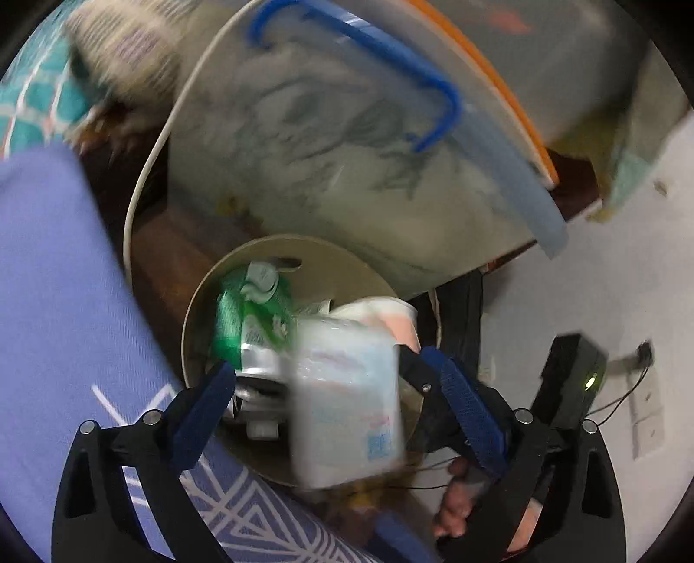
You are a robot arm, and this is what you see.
Operator: Figure out whether pixel <157, 364> or the round beige bin at <204, 303> is nearer the camera.
Robot: Pixel <157, 364>.
